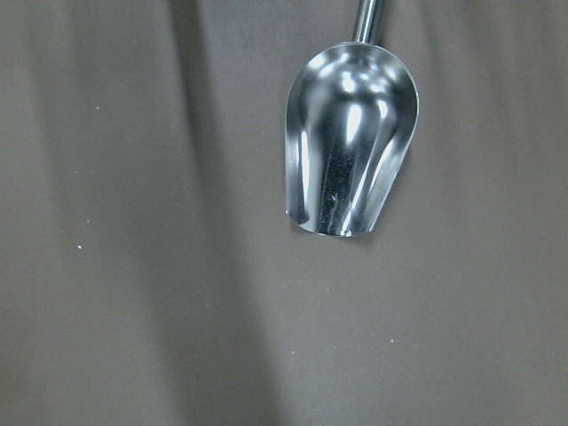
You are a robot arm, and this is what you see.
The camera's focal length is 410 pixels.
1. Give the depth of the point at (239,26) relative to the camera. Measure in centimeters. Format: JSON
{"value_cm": 34.2}
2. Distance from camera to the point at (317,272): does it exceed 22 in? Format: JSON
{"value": false}
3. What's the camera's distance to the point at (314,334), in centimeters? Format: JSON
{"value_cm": 34.5}
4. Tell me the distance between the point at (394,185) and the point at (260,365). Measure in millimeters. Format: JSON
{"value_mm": 188}
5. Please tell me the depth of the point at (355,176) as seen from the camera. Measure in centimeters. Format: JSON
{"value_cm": 32.1}
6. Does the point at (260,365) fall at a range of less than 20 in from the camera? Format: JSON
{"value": true}
